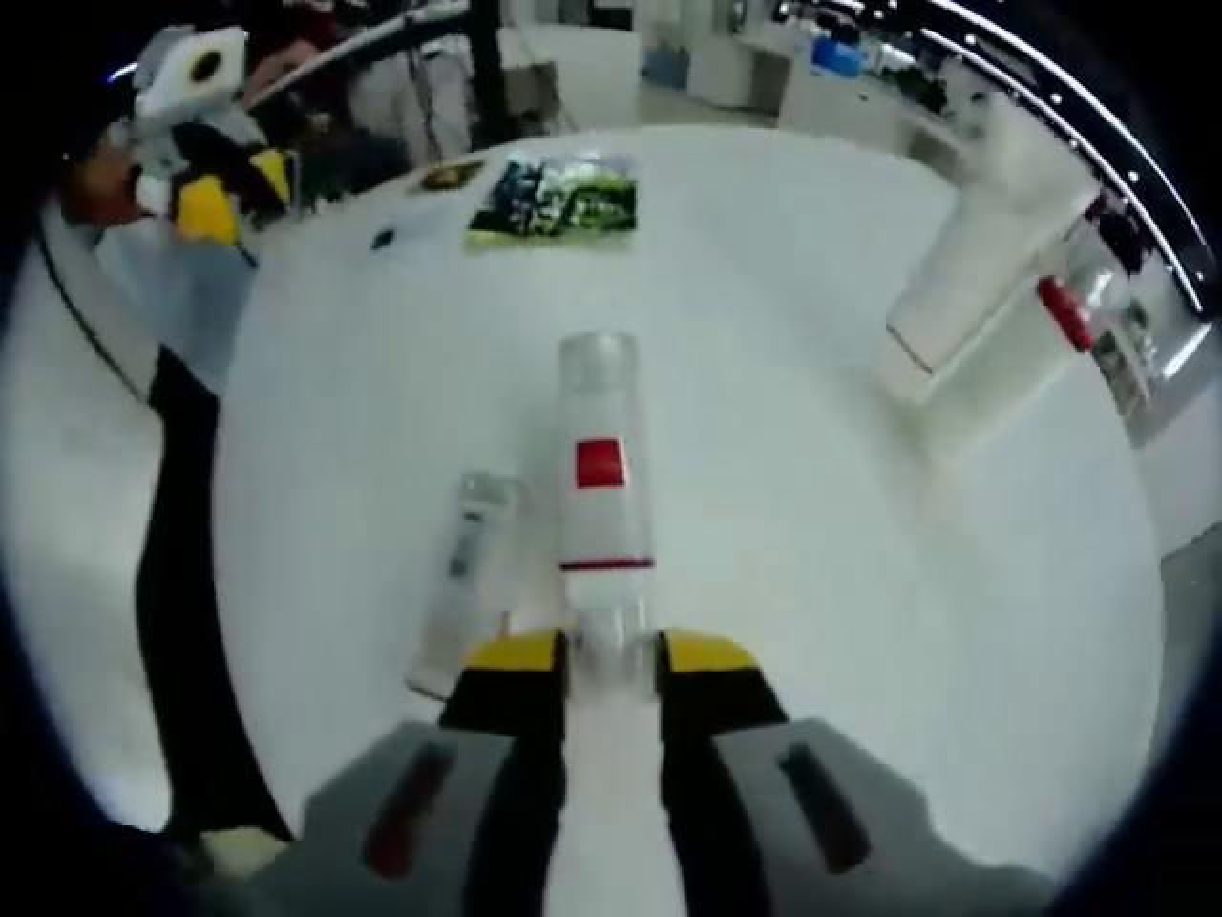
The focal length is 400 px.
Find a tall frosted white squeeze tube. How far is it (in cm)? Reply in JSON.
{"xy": [604, 482], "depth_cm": 11.3}
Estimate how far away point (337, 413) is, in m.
0.175
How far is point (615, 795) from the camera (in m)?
0.111
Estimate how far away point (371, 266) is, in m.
0.227
